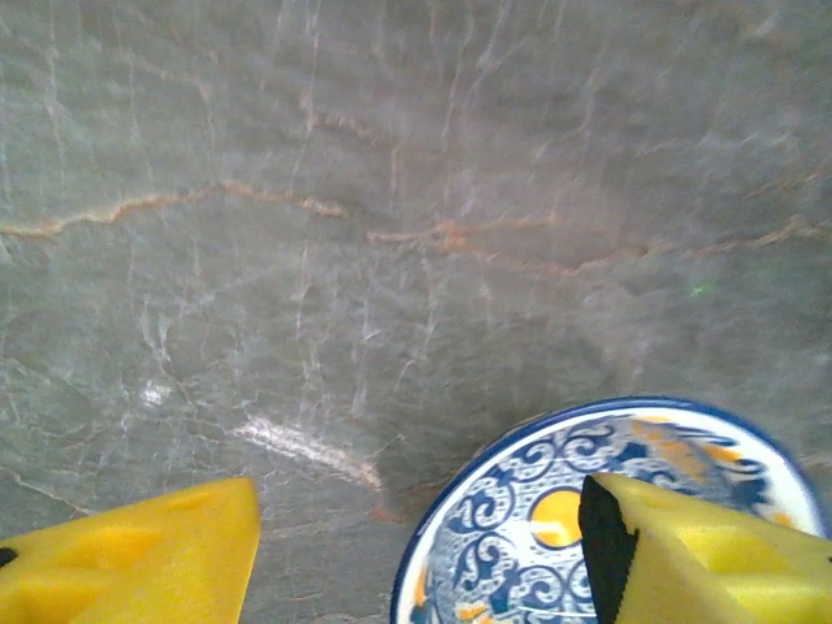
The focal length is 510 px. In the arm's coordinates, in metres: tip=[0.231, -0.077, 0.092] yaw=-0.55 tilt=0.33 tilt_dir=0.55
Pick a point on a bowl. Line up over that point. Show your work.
Bowl: at (507, 520)
Going straight down, the gripper lands at: (381, 377)
Error right in the picture: about 0.042 m
Error up in the picture: about -0.052 m
Picture right, in the arm's axes = (cos(yaw), sin(yaw)) = (cos(-0.55), sin(-0.55)) = (0.853, -0.523)
Picture up, in the arm's axes = (-sin(yaw), cos(yaw)) = (0.523, 0.853)
Move = error right * picture right + error up * picture up = 0.042 * (0.853, -0.523) + (-0.052) * (0.523, 0.853) = (0.009, -0.066) m
Target = tip + move = (0.231, -0.077) + (0.009, -0.066) = (0.240, -0.143) m
Length of the move = sqrt(0.009^2 + (-0.066)^2) = 0.067 m
Lined up to begin with (within 0.02 m)? 0.067 >= 0.02, so no
